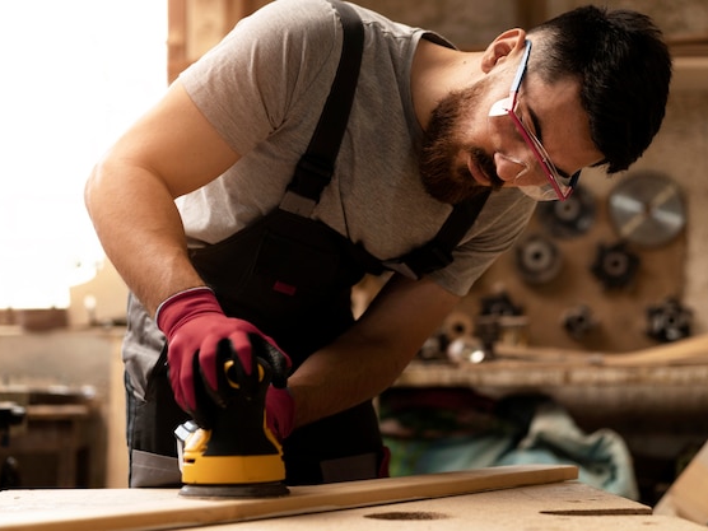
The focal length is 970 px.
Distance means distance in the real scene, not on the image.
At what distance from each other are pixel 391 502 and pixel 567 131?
64 cm

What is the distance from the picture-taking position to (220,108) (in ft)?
5.03

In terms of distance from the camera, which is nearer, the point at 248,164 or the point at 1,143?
the point at 248,164

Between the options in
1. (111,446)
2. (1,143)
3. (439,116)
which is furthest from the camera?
(1,143)

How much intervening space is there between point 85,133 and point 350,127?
9.43 ft

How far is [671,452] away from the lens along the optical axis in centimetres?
405

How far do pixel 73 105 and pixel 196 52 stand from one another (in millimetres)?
940

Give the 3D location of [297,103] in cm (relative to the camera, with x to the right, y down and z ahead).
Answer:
(-9, -27, 162)

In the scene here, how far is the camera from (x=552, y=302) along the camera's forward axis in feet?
13.5

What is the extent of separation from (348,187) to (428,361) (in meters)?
1.94

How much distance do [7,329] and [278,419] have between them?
3055 millimetres

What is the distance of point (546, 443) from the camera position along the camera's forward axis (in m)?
3.40

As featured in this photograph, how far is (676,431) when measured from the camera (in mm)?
4062

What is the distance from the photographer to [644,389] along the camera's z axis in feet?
13.4

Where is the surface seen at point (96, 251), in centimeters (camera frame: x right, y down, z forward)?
(-115, -6, 433)

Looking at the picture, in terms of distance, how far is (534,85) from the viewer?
1.56 meters

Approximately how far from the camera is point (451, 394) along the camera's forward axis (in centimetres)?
363

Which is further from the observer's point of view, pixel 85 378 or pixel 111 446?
pixel 85 378

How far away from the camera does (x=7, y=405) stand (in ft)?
8.02

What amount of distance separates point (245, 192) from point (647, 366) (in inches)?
85.7

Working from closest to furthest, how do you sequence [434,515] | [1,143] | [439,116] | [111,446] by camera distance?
[434,515], [439,116], [111,446], [1,143]

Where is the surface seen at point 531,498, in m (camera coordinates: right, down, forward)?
(0.26, 0.35, 1.44)
